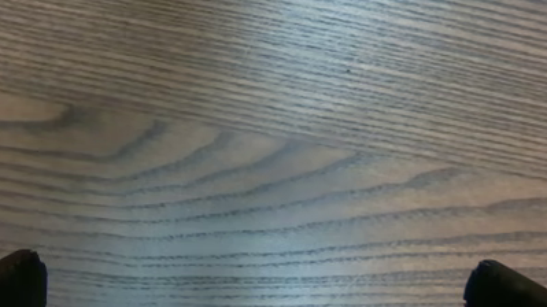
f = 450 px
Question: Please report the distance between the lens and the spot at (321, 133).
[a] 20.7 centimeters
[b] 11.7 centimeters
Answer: a

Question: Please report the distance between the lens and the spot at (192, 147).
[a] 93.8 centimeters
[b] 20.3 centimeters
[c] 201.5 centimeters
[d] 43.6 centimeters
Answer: b

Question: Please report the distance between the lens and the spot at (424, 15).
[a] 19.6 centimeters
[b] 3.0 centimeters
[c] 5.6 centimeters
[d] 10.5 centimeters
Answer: a

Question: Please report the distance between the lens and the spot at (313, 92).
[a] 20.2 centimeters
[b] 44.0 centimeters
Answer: a

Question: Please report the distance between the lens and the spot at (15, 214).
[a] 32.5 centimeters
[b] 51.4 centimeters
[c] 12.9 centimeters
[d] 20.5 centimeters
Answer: d

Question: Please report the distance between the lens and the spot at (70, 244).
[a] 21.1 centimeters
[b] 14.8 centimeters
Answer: a

